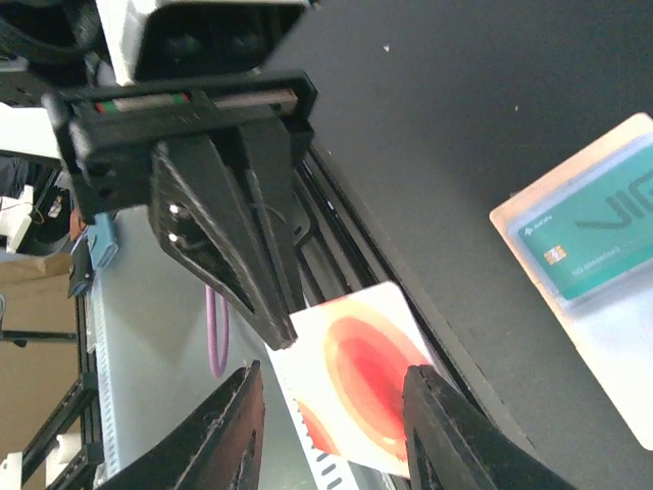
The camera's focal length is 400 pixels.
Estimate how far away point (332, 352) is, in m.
0.120
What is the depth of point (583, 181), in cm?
24.3
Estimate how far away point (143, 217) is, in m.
0.681
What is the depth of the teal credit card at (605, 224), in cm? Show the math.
True size: about 6.2 cm
Opposite edges: (576, 178), (633, 268)
Apparent size = sqrt((633 - 576)^2 + (268 - 178)^2) = 107 px
Distance = focal length * true size / apparent size = 400 * 6.2 / 107 = 23.2 cm
